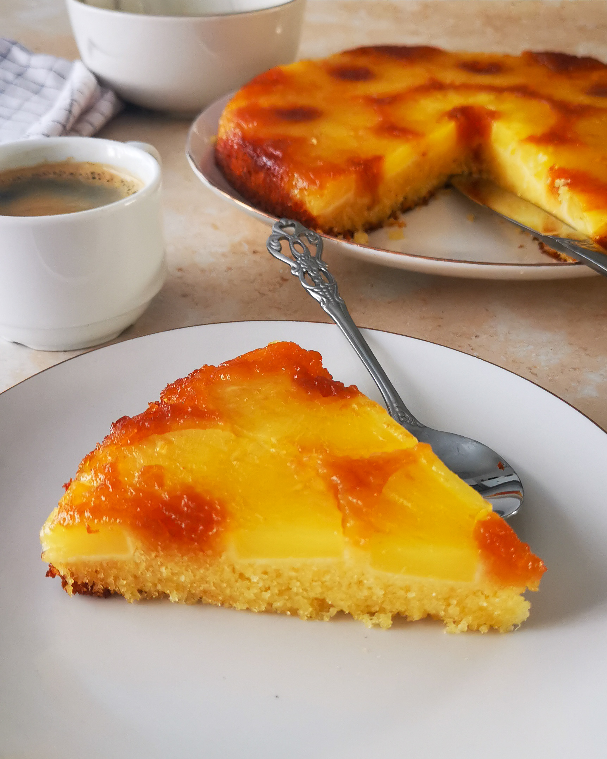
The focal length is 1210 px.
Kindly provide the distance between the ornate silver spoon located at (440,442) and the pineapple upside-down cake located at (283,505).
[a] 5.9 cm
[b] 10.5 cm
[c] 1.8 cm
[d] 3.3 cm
[a] 5.9 cm
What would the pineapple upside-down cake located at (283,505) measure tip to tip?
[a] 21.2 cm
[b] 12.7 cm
[b] 12.7 cm
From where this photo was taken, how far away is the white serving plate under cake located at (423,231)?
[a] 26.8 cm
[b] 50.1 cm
[b] 50.1 cm
